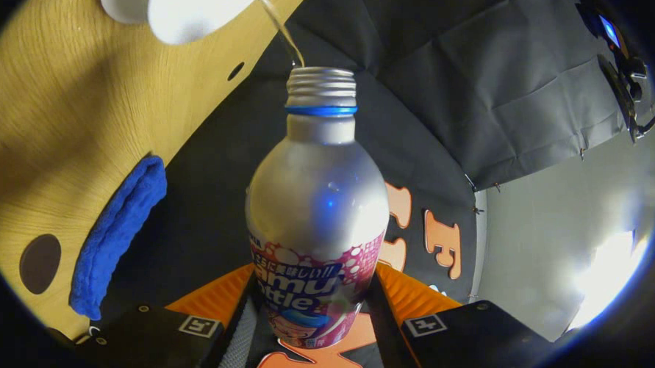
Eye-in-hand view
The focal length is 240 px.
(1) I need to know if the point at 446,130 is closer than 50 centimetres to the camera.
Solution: No
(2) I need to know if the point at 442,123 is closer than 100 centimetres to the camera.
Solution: Yes
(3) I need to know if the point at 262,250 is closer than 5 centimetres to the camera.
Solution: No
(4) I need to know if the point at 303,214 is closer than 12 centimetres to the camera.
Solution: Yes
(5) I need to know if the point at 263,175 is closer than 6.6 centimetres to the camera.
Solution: No
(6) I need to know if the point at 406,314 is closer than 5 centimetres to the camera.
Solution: No
